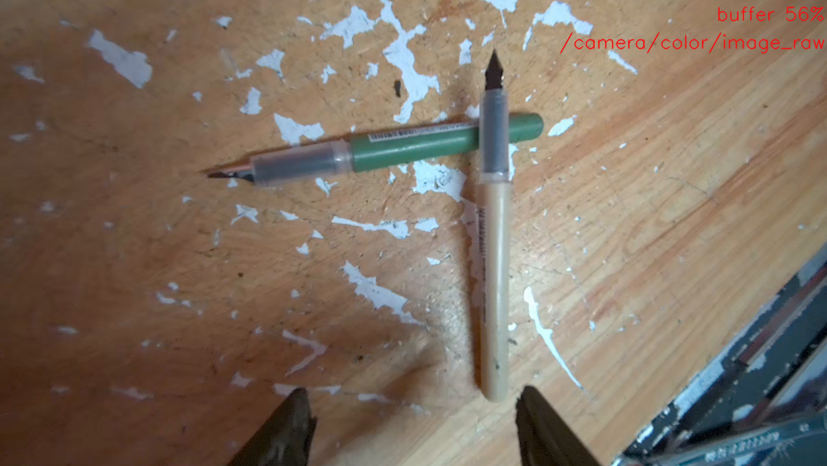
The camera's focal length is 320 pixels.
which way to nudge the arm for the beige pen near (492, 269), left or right right
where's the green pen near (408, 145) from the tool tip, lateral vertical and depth left by 0 mm, then up by 59 mm, then forward by 54 mm
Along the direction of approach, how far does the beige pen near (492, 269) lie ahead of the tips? 39 mm
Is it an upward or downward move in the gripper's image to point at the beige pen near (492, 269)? up
